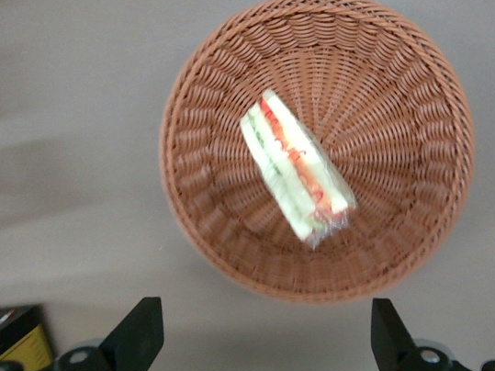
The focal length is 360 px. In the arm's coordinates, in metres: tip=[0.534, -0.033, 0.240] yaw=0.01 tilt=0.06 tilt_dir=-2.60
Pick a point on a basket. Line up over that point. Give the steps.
Basket: at (354, 69)
Going straight down, the gripper lands at: (295, 194)
Gap right in the picture ≈ 0.060 m
Gap up in the picture ≈ 0.130 m
Picture right, in the arm's axes = (cos(yaw), sin(yaw)) = (cos(0.01), sin(0.01)) = (1.000, 0.010)
Picture up, in the arm's axes = (-sin(yaw), cos(yaw)) = (-0.010, 1.000)
Move = gap right × picture right + gap up × picture up = 0.060 × (1.000, 0.010) + 0.130 × (-0.010, 1.000) = (0.059, 0.131) m
New position = tip + move = (0.534, -0.033) + (0.059, 0.131) = (0.593, 0.098) m
Length of the move = √(0.059² + 0.131²) = 0.144 m
Lined up before moving (within 0.02 m)? 0.144 ≥ 0.02, so no
